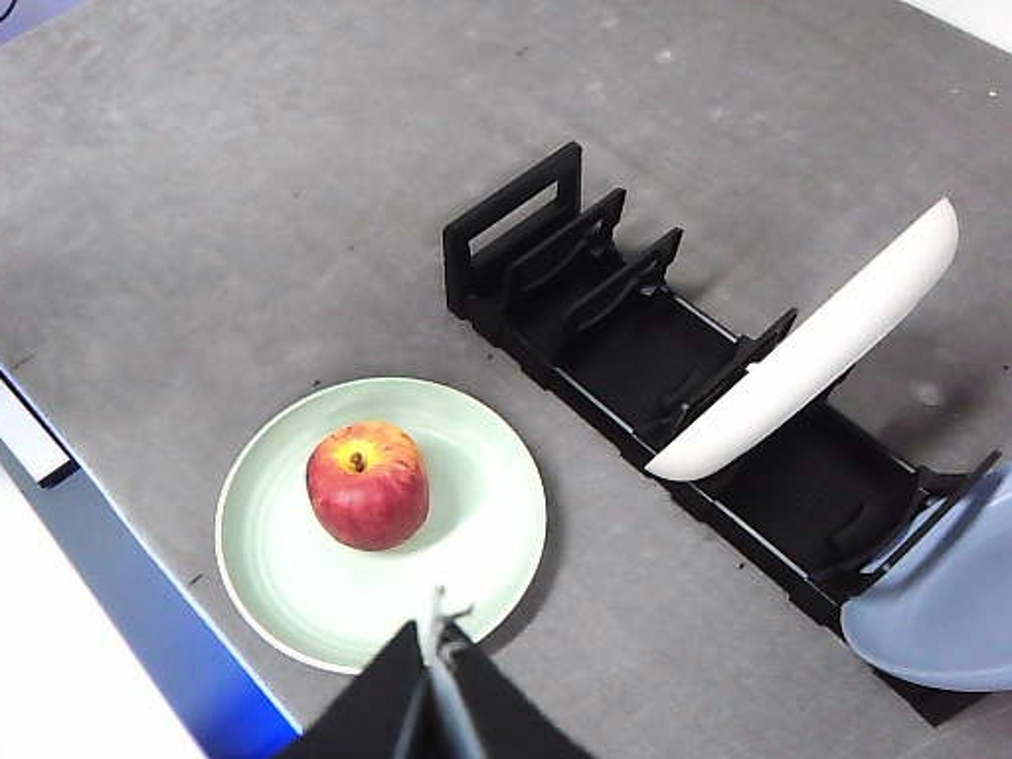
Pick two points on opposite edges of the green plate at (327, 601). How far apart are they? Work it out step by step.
True size ≈ 20.0 cm
Edges: (218, 562), (539, 478)
Size in the image = √((539 − 218)² + (562 − 478)²) = 332 px
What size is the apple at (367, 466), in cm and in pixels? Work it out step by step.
True size ≈ 7.5 cm
Edges: (367, 421), (367, 550)
Size in the image = 550 − 421 = 129 px
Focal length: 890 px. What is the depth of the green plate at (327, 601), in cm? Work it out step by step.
Depth = focal length × true size ÷ size in the image = 890 × 20.0 ÷ 332 = 53.6 cm
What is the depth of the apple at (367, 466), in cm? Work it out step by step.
Depth = focal length × true size ÷ size in the image = 890 × 7.5 ÷ 129 = 51.7 cm
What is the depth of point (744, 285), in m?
0.640
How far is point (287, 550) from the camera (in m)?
0.545
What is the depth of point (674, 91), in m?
0.745
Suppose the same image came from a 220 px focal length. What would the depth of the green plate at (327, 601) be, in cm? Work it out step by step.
Depth = focal length × true size ÷ size in the image = 220 × 20.0 ÷ 332 = 13.3 cm
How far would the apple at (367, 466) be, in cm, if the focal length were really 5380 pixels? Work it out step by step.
Depth = focal length × true size ÷ size in the image = 5380 × 7.5 ÷ 129 = 312.8 cm
